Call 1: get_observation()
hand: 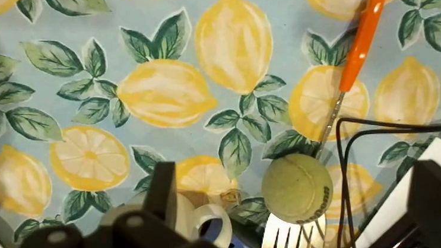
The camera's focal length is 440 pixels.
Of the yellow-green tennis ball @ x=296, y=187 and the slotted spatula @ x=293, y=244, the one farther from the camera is the slotted spatula.
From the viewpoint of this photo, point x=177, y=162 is 43 centimetres away.
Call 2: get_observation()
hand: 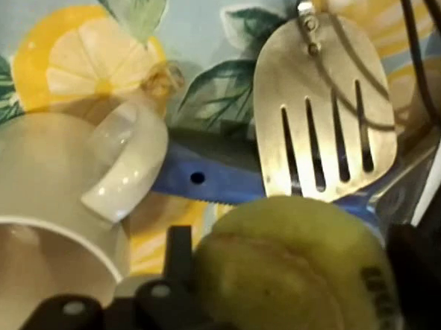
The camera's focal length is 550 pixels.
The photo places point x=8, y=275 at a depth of 26 centimetres.
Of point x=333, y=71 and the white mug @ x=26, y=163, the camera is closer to the white mug @ x=26, y=163.
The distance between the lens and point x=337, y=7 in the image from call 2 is 26 centimetres.
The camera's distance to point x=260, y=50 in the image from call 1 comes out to 39 centimetres.
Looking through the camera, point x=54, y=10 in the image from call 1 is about 37 centimetres away.
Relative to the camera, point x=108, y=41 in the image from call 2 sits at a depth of 25 centimetres.
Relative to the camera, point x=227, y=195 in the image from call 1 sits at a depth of 45 centimetres.
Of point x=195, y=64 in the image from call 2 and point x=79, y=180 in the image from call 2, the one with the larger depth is point x=195, y=64 in the image from call 2.
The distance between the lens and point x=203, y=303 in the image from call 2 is 15 centimetres.
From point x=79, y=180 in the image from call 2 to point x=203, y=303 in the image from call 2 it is 9 centimetres.
